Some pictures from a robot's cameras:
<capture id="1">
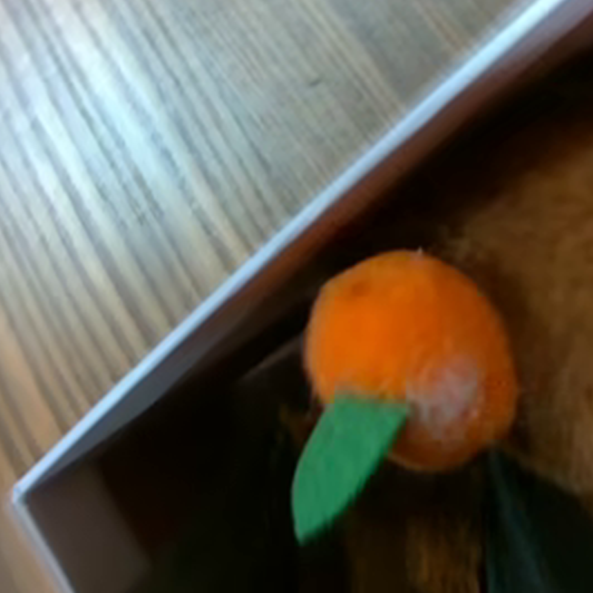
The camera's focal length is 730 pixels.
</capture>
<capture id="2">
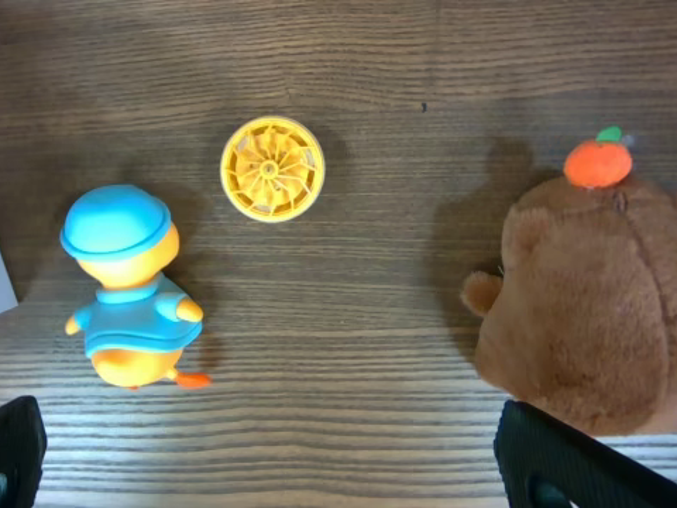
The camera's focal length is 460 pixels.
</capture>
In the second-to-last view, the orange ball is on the right.
